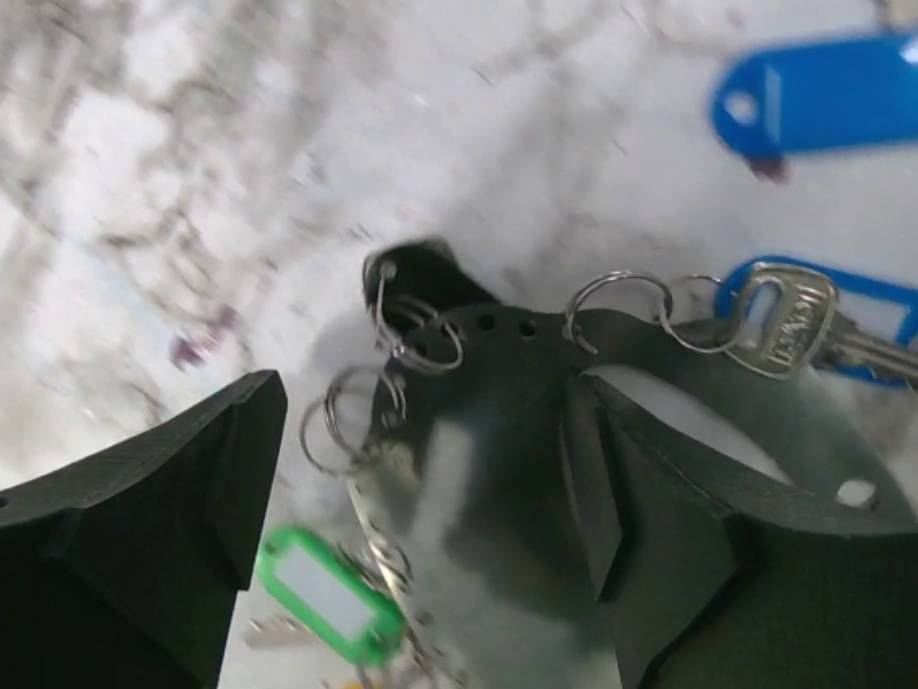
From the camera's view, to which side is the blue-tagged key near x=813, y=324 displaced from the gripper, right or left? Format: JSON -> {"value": "right"}
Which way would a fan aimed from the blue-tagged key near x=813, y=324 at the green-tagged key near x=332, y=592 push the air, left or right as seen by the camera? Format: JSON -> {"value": "left"}
